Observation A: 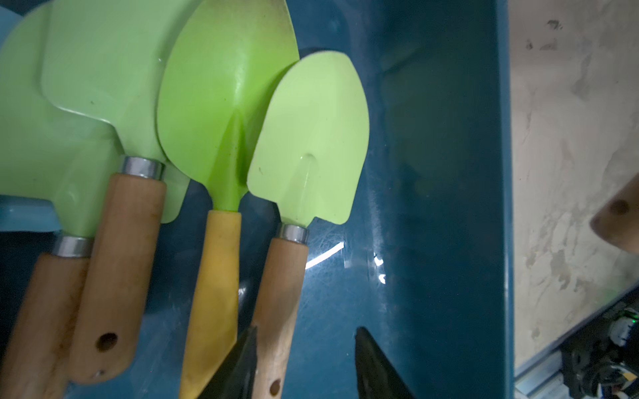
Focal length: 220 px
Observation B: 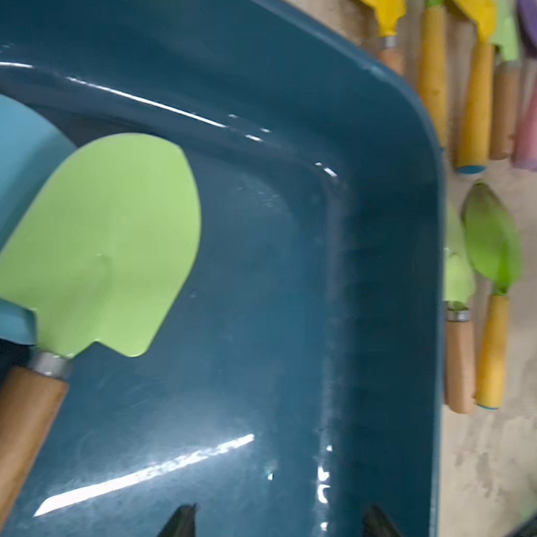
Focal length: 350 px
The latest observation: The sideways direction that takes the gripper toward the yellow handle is right.
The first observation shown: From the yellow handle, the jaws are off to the right as seen in the photo.
